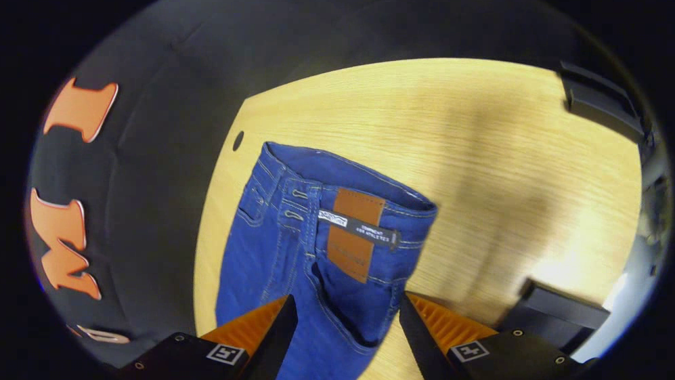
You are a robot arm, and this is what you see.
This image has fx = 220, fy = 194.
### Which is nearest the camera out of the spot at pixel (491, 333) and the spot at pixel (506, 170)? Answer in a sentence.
The spot at pixel (491, 333) is closest.

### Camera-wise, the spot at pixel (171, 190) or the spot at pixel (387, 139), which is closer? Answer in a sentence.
The nearer one is the spot at pixel (387, 139).

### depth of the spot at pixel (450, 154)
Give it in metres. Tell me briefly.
Estimated at 0.137 metres.

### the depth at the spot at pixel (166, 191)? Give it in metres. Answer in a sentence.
The spot at pixel (166, 191) sits about 0.434 metres away.

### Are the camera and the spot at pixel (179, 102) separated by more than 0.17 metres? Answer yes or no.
yes

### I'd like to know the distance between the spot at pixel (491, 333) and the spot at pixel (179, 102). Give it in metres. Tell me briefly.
Close to 0.658 metres.

